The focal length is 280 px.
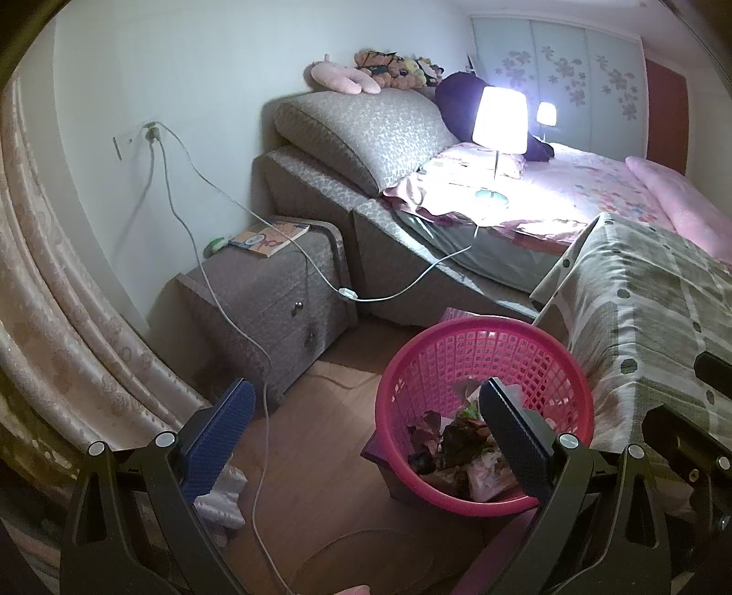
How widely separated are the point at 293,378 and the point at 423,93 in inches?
65.25

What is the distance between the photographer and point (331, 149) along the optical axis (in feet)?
2.74

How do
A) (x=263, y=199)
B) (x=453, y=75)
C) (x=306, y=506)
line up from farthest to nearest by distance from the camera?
(x=453, y=75)
(x=263, y=199)
(x=306, y=506)

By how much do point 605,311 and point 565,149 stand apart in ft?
6.87

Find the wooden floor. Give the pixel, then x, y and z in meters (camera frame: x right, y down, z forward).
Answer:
[320,480], at (-0.127, 0.486, 0.668)

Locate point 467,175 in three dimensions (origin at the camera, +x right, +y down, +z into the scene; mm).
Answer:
(372, -470, 914)

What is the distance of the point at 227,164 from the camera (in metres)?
0.81

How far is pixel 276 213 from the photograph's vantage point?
1.03 meters

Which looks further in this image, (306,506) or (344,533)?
(306,506)

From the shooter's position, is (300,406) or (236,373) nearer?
(300,406)

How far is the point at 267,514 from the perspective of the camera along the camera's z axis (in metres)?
0.59

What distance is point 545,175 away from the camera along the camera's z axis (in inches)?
37.51

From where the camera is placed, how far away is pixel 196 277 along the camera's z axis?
75.1cm

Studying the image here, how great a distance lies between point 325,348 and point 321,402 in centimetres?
20.6

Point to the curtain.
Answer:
[50,320]

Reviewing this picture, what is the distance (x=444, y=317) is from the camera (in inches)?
22.21

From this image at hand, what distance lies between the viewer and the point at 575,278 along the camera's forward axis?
1.012ft

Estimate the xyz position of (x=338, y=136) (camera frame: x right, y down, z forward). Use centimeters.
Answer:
(-8.9, -54.5, 80.2)

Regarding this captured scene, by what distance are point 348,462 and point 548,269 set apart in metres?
0.76
